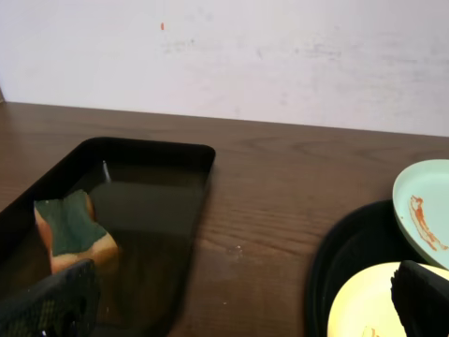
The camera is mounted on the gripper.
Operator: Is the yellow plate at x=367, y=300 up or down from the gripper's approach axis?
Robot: Shift down.
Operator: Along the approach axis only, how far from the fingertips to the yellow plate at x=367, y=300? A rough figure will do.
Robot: 0.12 m in the pointing direction.
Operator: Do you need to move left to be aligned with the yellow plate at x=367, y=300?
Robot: no
